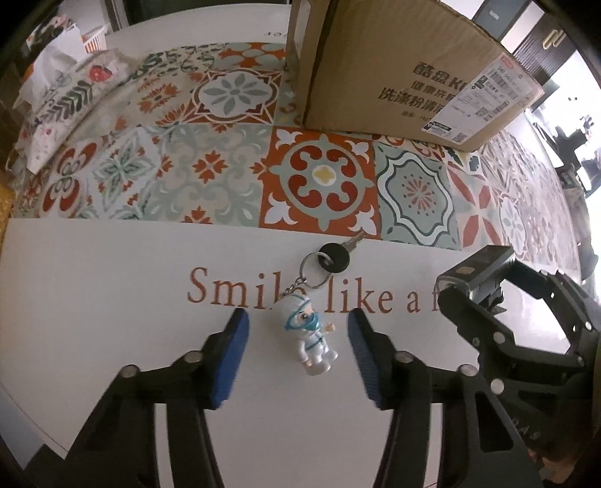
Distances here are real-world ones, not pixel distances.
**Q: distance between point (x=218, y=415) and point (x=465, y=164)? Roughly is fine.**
They're about 361 mm apart.

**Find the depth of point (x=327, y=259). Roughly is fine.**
Maybe 161 mm.

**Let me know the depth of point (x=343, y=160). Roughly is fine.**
I'd estimate 185 mm.

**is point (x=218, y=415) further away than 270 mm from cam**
Nope.

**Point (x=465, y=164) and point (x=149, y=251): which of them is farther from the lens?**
Point (x=465, y=164), I'd say.

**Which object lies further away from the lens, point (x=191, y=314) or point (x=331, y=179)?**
I'd go with point (x=331, y=179).

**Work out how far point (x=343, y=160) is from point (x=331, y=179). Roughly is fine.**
25 mm

